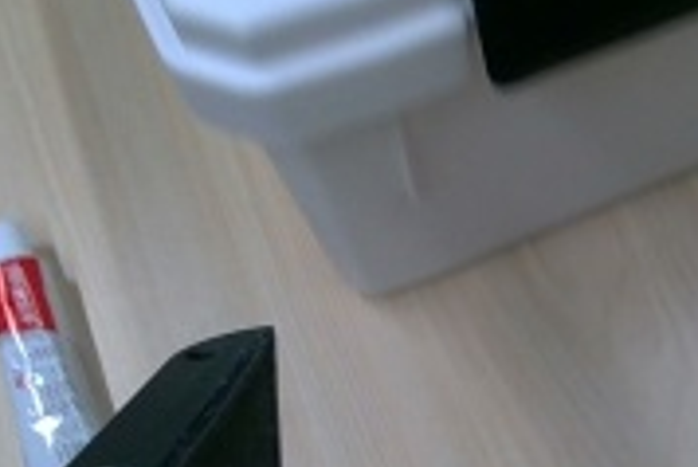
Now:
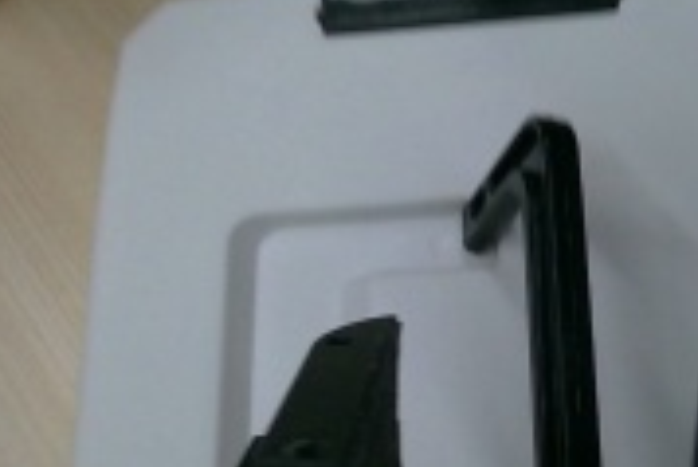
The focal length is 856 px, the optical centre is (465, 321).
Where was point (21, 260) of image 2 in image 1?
out of view
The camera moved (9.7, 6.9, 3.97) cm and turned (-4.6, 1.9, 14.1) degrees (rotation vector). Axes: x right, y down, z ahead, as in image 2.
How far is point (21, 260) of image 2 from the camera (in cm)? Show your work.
In image 1: out of view, so can't triangulate
Depth by eye ≈ 22.2 cm
